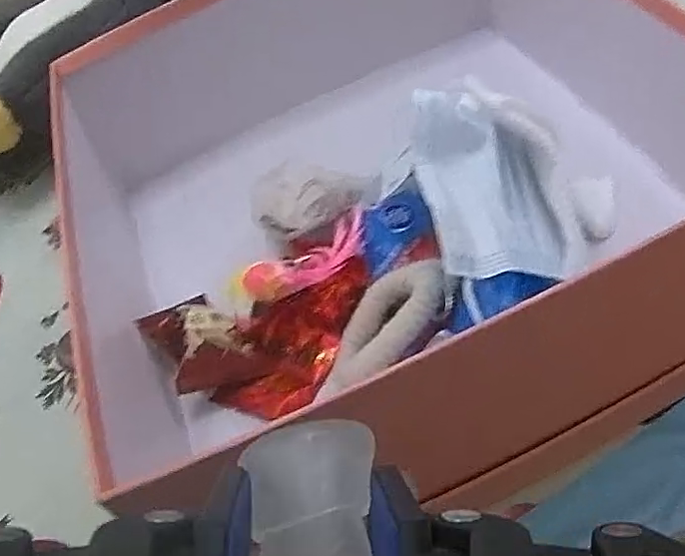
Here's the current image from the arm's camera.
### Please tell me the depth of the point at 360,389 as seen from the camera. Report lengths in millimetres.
around 220 mm

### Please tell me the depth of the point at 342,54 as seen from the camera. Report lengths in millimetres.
around 517 mm

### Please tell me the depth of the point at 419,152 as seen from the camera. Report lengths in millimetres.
around 339 mm

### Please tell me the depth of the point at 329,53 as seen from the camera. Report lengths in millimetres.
around 514 mm

